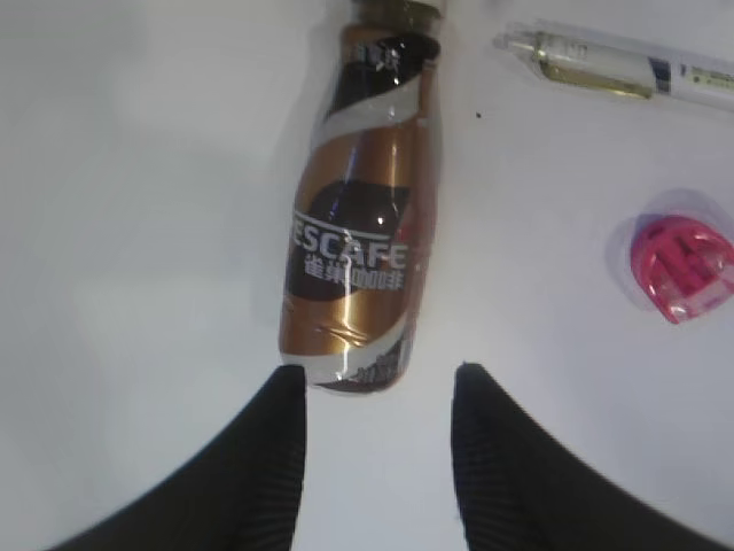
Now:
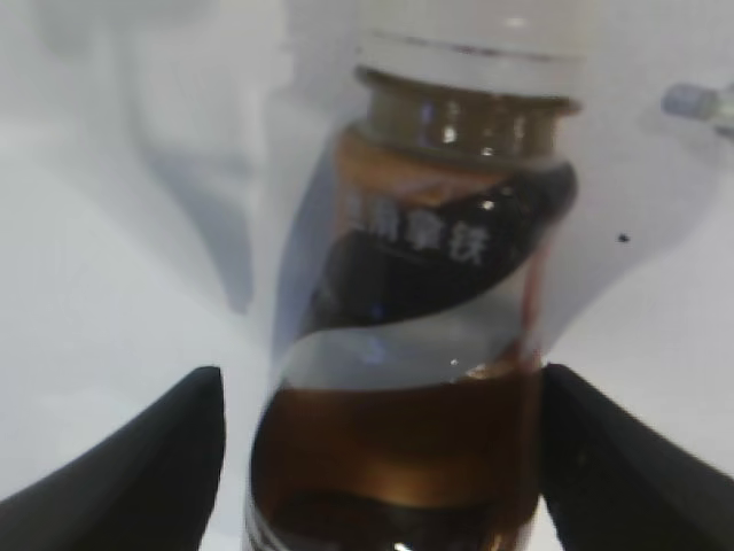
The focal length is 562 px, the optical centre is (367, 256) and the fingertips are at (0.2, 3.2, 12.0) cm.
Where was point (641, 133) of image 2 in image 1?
[484, 59]
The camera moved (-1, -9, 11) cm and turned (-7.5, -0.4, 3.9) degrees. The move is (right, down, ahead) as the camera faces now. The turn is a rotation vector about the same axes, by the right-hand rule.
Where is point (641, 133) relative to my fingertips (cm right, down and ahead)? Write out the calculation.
Same point in image 1: (484, 59)
Lens distortion: small
Corrected for the turn = (484, 59) rotated by (7.5, 0.4, -3.9) degrees = (478, -37)
Disparity in y = -37 - 133 = -170 px
Pixels from centre = -37 - 256 = -293 px
Depth = (focal length * move down - pixels from centre * move ahead) / disparity = (562 * (-9) - (-293) * 11) / (-170) = (-5058 - (-3223)) / (-170) = -1835 / (-170) = 10.8 cm
Right of the camera = (x - centre x) * depth / focal length = (641 - 367) * 10.8 / 562 = 5.3 cm
Down from the camera = (y - centre y) * depth / focal length = (133 - 256) * 10.8 / 562 = -2.4 cm
From the fingertips = (right, down, depth) - fingertips = (5.3, -2.4, 10.8) - (0.2, 3.2, 12.0) = (5.1, -5.6, -1.2) cm
Would the fingertips close on that exact spot? no
